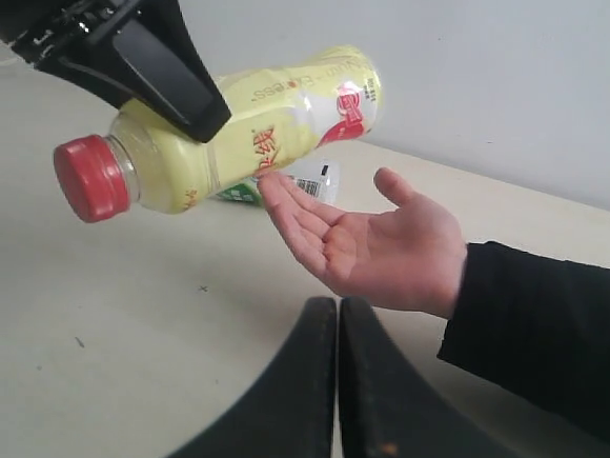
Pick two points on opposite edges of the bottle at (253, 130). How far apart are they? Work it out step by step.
Real size ≈ 18.2 cm
Edge pixels: (59, 181), (380, 97)
Size in pixels = √((380 − 59)² + (181 − 97)²) = 332 px
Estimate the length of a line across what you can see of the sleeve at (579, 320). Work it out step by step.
Real size ≈ 8.7 cm
Edge pixels: (554, 412), (595, 267)
Size in pixels = √((595 − 554)² + (412 − 267)²) = 151 px
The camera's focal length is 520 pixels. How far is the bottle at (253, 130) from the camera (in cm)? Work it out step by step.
Distance from the camera = focal length × real size ÷ size in pixels = 520 × 18.2 ÷ 332 = 28.5 cm
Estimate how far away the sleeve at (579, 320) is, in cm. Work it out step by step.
Distance from the camera = focal length × real size ÷ size in pixels = 520 × 8.7 ÷ 151 = 30.0 cm
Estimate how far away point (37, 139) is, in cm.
68.4
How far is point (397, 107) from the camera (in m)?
0.737
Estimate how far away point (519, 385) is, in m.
0.303
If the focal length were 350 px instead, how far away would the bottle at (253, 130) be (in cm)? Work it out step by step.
Distance from the camera = focal length × real size ÷ size in pixels = 350 × 18.2 ÷ 332 = 19.2 cm
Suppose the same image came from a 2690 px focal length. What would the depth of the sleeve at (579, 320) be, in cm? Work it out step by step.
Distance from the camera = focal length × real size ÷ size in pixels = 2690 × 8.7 ÷ 151 = 155.0 cm
